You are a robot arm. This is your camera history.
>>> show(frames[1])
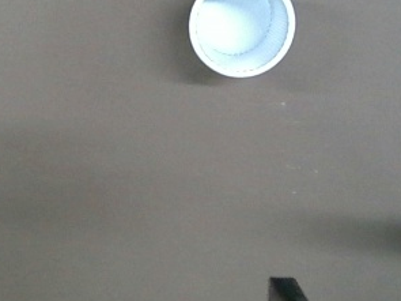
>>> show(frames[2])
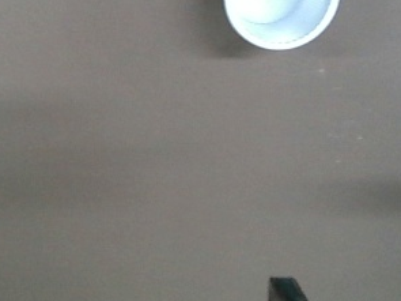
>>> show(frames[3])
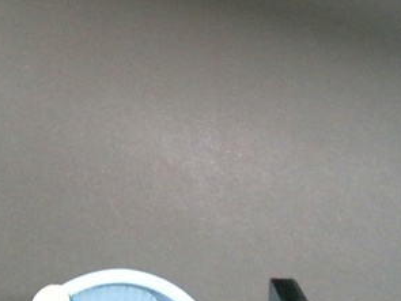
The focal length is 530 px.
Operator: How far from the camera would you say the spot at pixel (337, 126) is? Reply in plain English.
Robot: The z-distance from the camera to the spot at pixel (337, 126) is 366 millimeters.
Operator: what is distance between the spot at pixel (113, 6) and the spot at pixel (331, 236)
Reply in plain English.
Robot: As the crow flies, the spot at pixel (113, 6) to the spot at pixel (331, 236) is 206 millimeters.
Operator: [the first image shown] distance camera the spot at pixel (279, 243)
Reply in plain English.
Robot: As far as I can tell, the spot at pixel (279, 243) is 626 millimeters from the camera.
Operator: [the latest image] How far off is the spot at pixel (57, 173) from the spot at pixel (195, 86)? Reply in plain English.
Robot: A string stretched from the spot at pixel (195, 86) to the spot at pixel (57, 173) would measure 106 millimeters.
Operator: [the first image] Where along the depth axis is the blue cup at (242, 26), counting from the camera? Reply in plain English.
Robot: The blue cup at (242, 26) sits 544 millimeters from the camera.
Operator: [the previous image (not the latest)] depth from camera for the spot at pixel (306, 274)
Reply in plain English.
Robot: Measured from the camera, the spot at pixel (306, 274) is 637 millimeters away.
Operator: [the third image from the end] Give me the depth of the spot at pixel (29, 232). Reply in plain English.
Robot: The range from the camera to the spot at pixel (29, 232) is 612 millimeters.
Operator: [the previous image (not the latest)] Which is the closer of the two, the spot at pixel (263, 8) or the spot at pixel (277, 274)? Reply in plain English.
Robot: Looking at the spot at pixel (263, 8) and the spot at pixel (277, 274), what sits nearer the lens is the spot at pixel (263, 8).
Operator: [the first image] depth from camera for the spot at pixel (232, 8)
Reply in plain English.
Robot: The spot at pixel (232, 8) lies at roughly 538 millimeters from the camera.
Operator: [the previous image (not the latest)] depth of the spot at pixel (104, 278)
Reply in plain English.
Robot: The spot at pixel (104, 278) is at a depth of 627 millimeters.
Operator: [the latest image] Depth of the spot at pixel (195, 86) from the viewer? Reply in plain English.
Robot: The camera sees the spot at pixel (195, 86) at a depth of 349 millimeters.
